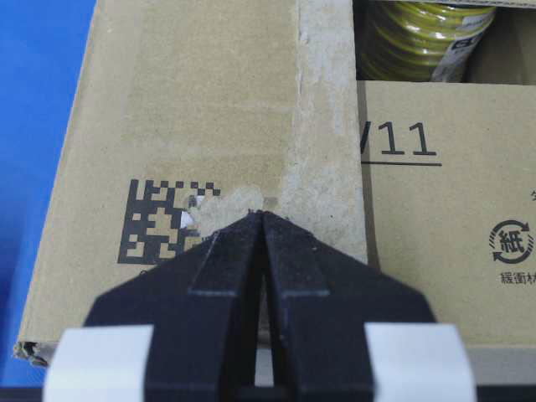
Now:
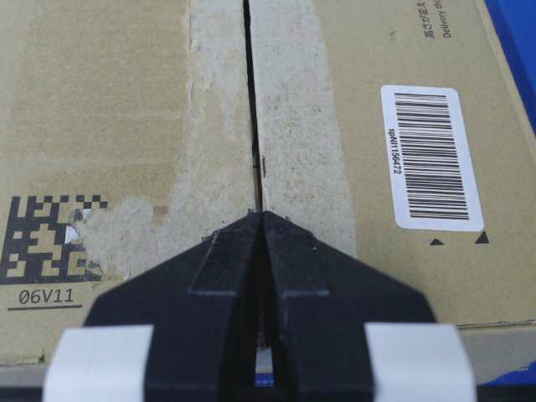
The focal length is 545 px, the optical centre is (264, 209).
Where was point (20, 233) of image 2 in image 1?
[139, 215]
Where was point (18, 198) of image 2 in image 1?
[137, 181]
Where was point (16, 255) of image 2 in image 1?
[135, 236]
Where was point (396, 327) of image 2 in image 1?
on the gripper
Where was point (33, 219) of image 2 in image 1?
[150, 203]
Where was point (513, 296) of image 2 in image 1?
out of view
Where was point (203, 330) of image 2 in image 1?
on the gripper
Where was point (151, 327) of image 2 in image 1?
on the gripper
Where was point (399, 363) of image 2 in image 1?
on the gripper
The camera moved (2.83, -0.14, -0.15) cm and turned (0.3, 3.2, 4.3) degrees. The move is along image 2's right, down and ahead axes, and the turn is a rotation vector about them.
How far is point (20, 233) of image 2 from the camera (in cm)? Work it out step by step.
In image 1: (139, 215)
Lens distortion: small
Without the rotation = (139, 215) rotated by (-0.3, -3.2, -4.3) degrees = (107, 229)
Parallax in x = 107 - 20 = 87 px
Pixels from centre = 107 - 264 = -157 px
Depth = (focal length * move right - pixels from centre * move ahead) / parallax = (545 * 2.83 - (-157) * (-0.15)) / 87 = (1542.35 - 23.55) / 87 = 1518.8 / 87 = 17.5 cm
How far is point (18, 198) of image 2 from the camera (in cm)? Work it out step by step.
In image 1: (137, 181)
Lens distortion: small
Without the rotation = (137, 181) rotated by (-0.3, -3.2, -4.3) degrees = (103, 194)
Parallax in x = 103 - 18 = 85 px
Pixels from centre = 103 - 264 = -161 px
Depth = (focal length * move right - pixels from centre * move ahead) / parallax = (545 * 2.83 - (-161) * (-0.15)) / 85 = (1542.35 - 24.15) / 85 = 1518.2 / 85 = 17.9 cm
